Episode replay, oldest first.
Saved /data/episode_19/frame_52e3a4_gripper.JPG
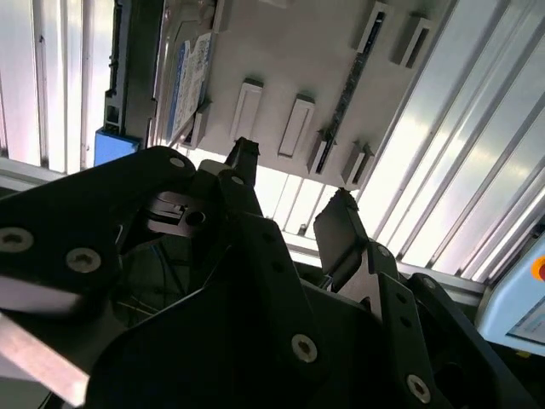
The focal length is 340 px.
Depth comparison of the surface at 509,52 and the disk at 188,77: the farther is the surface at 509,52.
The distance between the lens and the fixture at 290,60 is two hundred eighty-two millimetres.
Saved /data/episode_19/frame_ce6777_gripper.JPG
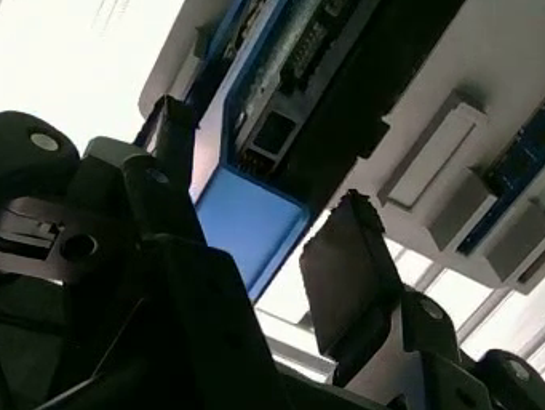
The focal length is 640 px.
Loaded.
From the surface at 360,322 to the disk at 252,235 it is twenty-seven millimetres.
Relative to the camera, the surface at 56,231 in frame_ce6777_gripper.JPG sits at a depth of ninety-eight millimetres.
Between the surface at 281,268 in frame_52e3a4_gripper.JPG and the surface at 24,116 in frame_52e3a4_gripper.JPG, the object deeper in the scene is the surface at 24,116 in frame_52e3a4_gripper.JPG.
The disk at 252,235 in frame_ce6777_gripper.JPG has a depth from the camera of one hundred thirty-one millimetres.
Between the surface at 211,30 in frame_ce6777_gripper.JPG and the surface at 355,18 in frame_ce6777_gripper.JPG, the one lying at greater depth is the surface at 211,30 in frame_ce6777_gripper.JPG.
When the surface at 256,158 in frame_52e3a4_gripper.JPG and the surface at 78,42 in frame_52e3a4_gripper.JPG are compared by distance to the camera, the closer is the surface at 256,158 in frame_52e3a4_gripper.JPG.
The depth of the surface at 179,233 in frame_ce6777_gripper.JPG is ninety-nine millimetres.
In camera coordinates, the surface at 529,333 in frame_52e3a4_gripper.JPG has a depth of four hundred two millimetres.
